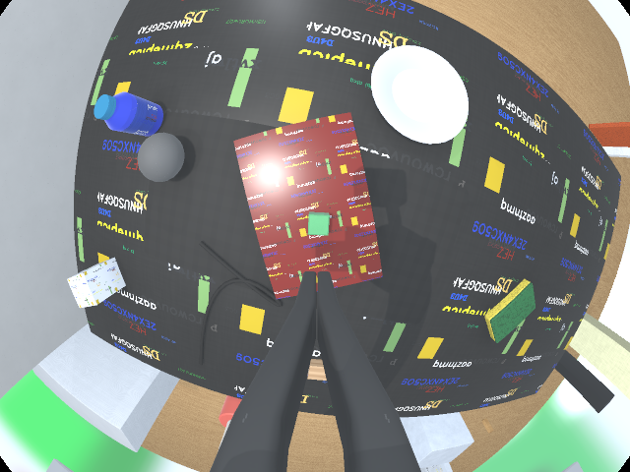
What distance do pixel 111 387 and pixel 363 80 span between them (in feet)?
4.273

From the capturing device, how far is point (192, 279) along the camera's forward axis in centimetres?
32.6

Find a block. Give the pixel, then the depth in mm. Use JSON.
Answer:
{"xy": [316, 370], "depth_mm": 343}

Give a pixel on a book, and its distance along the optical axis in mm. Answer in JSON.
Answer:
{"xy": [302, 186], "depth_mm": 269}

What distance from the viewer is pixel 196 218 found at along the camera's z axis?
30.4 centimetres

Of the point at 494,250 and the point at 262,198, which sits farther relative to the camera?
the point at 494,250

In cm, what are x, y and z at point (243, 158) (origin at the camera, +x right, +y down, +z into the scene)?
(-8.3, -9.0, 26.1)

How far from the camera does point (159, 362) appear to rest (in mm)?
373

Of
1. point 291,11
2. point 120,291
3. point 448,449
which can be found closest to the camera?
point 291,11

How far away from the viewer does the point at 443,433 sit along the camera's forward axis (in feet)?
3.416

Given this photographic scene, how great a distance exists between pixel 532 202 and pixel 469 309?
0.223 meters

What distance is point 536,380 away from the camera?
1.361 ft

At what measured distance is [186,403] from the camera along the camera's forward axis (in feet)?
5.376

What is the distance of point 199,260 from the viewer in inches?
12.51

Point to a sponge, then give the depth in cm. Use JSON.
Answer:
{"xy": [511, 311], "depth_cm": 31.6}

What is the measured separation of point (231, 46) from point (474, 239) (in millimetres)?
456

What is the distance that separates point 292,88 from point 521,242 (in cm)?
44.2

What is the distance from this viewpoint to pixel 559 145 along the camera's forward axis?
0.266 metres

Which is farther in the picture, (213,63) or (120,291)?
(120,291)

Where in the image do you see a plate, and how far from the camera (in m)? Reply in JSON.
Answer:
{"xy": [419, 93], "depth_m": 0.260}

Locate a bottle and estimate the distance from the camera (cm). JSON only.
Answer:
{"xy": [129, 113], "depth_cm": 20.0}

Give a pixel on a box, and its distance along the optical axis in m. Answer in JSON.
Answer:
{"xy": [96, 283], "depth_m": 0.265}

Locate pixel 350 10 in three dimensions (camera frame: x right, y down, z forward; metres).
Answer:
(0.052, -0.325, 0.233)
